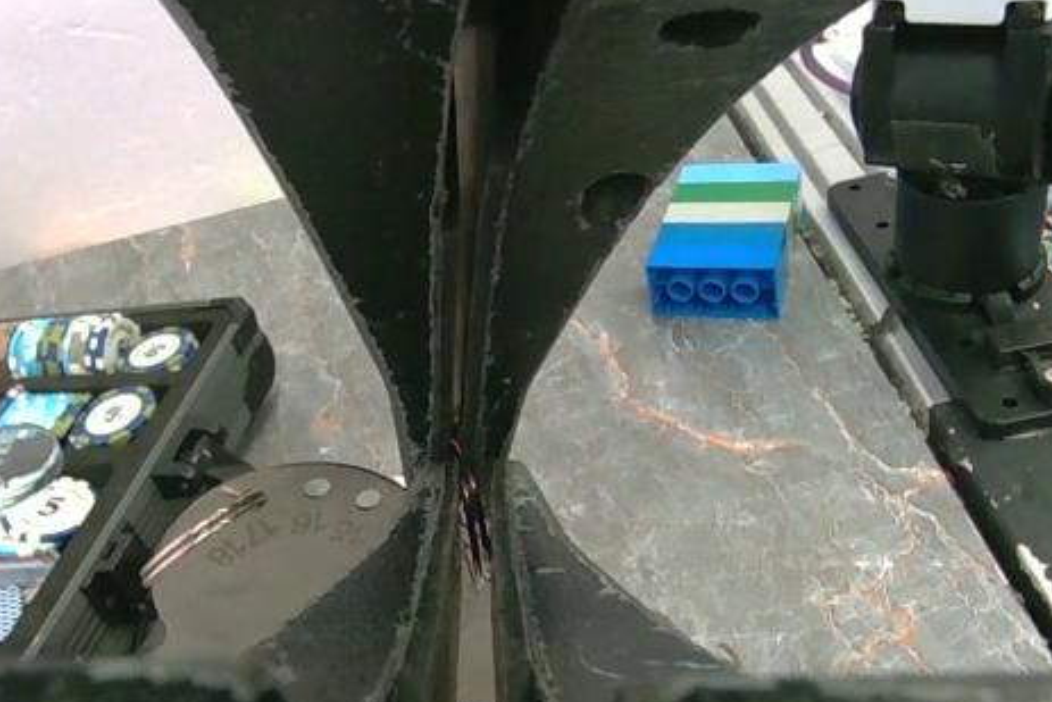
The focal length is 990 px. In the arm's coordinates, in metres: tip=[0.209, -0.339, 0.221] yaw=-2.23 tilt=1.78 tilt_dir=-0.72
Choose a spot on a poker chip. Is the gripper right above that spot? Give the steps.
Poker chip: at (114, 416)
Where the gripper would land: (475, 480)
Error right in the image ≈ -0.213 m
Error up in the image ≈ 0.233 m
Image right, in the arm's axes = (cos(yaw), sin(yaw)) = (cos(-2.23), sin(-2.23)) = (-0.612, -0.790)
Image up, in the arm's axes = (-sin(yaw), cos(yaw)) = (0.790, -0.612)
Move = error right * image right + error up * image up = -0.213 * (-0.612, -0.790) + 0.233 * (0.790, -0.612) = (0.314, 0.026) m
Goal = tip + move = (0.209, -0.339) + (0.314, 0.026) = (0.523, -0.313) m
Length of the move = sqrt(0.314^2 + 0.026^2) = 0.315 m
Lined up (within 0.02 m)? 0.315 >= 0.02, so no
